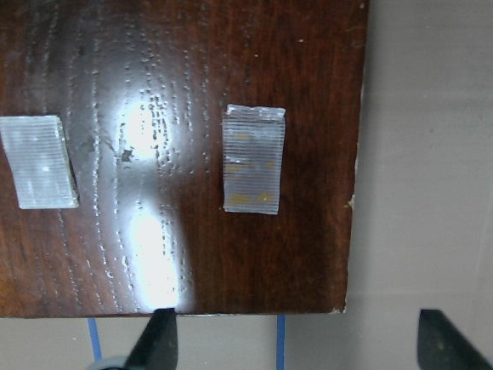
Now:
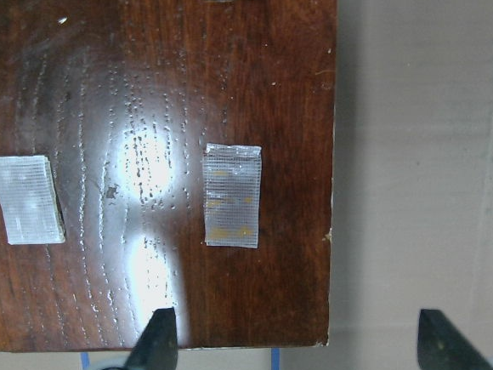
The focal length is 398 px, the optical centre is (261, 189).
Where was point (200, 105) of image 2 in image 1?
[221, 64]
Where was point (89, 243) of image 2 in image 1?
[104, 208]
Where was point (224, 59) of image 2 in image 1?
[249, 13]
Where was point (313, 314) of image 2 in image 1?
[332, 281]
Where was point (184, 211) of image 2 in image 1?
[203, 176]
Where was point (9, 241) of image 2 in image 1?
[21, 206]
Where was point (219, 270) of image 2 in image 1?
[238, 237]
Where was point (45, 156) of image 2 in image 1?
[57, 117]
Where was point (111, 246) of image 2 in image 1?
[127, 211]
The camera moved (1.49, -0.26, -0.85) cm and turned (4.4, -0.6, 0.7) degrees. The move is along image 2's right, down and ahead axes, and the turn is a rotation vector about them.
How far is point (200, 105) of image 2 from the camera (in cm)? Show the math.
Same point in image 1: (221, 64)
Lens distortion: small
Corrected for the turn = (221, 64) rotated by (-4.4, 0.6, -0.7) degrees = (225, 97)
Disparity in x = 225 - 200 = 25 px
Pixels from centre = 225 - 261 = -36 px
Depth = (focal length * move right - pixels from centre * move ahead) / disparity = (398 * 1.49 - (-36) * (-0.85)) / 25 = (593.02 - 30.6) / 25 = 562.42 / 25 = 22.5 cm
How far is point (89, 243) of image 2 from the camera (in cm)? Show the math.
Same point in image 1: (104, 208)
Lens distortion: small
Corrected for the turn = (104, 208) rotated by (-4.4, 0.6, -0.7) degrees = (108, 241)
Disparity in x = 108 - 89 = 19 px
Pixels from centre = 108 - 261 = -153 px
Depth = (focal length * move right - pixels from centre * move ahead) / disparity = (398 * 1.49 - (-153) * (-0.85)) / 19 = (593.02 - 130.05) / 19 = 462.97 / 19 = 24.4 cm
